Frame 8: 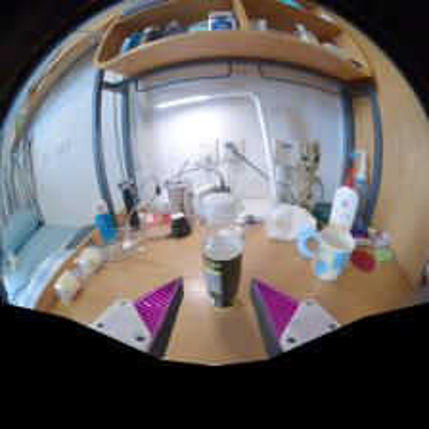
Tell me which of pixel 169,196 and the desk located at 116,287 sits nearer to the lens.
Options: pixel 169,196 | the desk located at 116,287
the desk located at 116,287
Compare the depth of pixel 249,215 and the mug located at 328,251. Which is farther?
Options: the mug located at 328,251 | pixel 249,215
pixel 249,215
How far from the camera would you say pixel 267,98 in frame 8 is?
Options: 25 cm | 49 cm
49 cm
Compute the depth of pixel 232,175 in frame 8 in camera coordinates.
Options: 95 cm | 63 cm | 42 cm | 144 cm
63 cm
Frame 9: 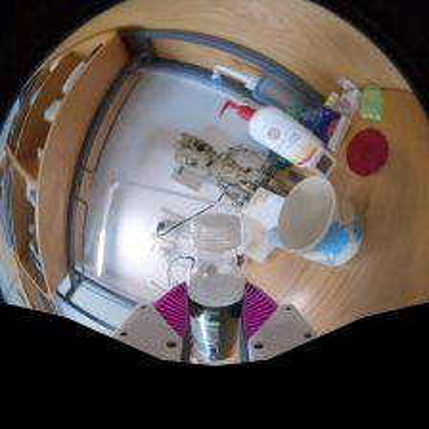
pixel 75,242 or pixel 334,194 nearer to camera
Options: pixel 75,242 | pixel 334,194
pixel 334,194
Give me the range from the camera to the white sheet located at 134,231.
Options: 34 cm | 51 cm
51 cm
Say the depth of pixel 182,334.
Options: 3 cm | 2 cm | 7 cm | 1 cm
7 cm
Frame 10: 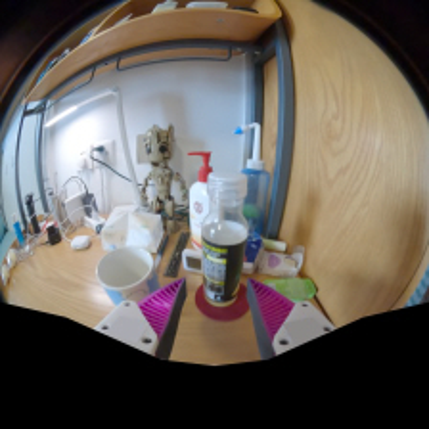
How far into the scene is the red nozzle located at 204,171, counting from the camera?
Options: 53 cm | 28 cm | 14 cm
28 cm
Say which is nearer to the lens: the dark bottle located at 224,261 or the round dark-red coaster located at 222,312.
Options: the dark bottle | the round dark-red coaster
the dark bottle
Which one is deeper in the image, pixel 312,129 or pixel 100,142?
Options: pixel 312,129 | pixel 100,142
pixel 100,142
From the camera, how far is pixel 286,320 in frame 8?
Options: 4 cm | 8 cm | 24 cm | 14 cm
8 cm
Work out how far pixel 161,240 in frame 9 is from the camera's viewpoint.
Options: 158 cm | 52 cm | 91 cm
52 cm
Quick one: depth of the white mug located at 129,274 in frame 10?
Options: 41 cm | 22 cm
22 cm
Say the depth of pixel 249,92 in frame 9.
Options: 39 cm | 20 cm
39 cm
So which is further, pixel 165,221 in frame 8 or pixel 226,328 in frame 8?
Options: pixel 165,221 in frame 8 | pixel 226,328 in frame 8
pixel 165,221 in frame 8
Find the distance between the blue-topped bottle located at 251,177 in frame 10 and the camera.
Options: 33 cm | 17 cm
33 cm
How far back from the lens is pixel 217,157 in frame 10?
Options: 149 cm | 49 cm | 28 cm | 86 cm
49 cm
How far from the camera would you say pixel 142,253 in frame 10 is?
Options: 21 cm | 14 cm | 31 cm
21 cm
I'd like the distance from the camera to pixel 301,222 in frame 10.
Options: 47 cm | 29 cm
29 cm
